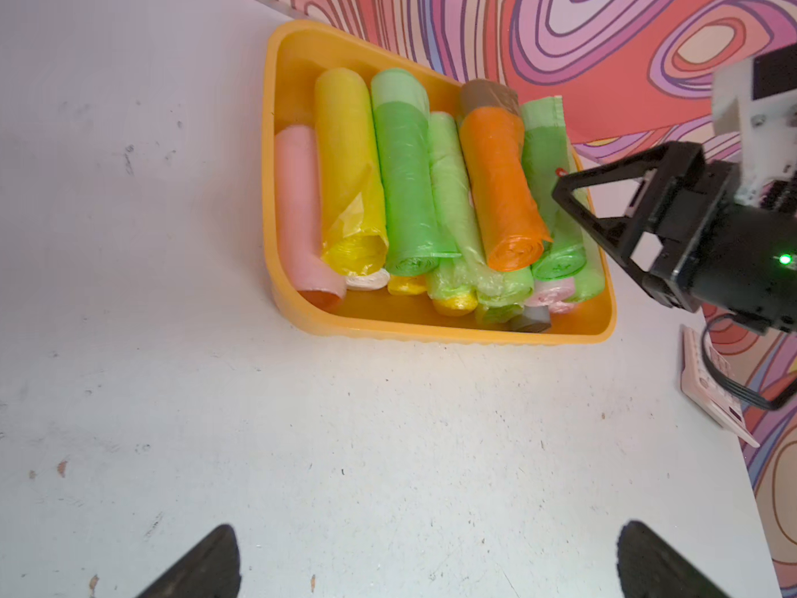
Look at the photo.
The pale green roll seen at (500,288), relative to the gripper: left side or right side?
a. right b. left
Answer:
a.
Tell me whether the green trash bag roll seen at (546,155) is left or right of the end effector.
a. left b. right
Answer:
b.
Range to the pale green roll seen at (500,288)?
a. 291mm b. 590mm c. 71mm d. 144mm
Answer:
a.
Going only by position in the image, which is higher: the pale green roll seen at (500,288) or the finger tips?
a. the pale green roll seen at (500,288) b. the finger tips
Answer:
a.
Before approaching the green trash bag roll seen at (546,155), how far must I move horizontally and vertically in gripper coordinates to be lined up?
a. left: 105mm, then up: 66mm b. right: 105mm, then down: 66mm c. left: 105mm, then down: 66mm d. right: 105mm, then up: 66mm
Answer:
d.
